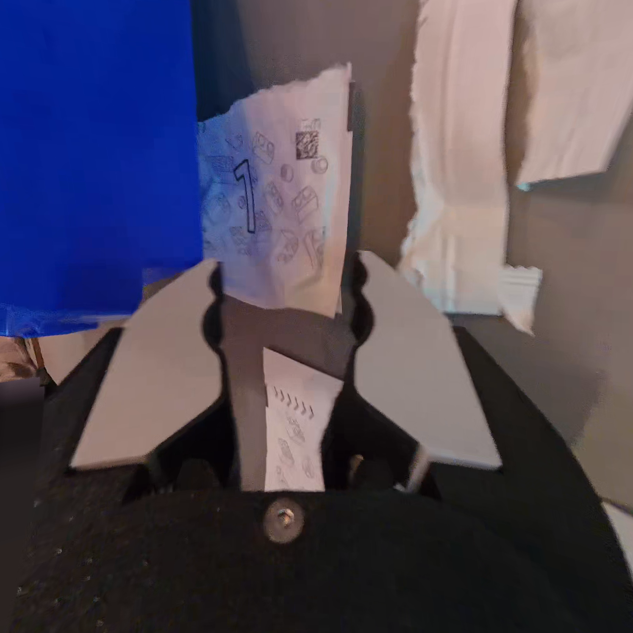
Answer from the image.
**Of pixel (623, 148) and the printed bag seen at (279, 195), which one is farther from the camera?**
The printed bag seen at (279, 195).

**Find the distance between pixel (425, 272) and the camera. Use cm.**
12.7 cm.

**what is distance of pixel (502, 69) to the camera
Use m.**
0.095 m.

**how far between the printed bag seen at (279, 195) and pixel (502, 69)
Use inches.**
3.8 in.

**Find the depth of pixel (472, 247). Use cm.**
11.7 cm.

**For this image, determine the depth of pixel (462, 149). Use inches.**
4.3 in.

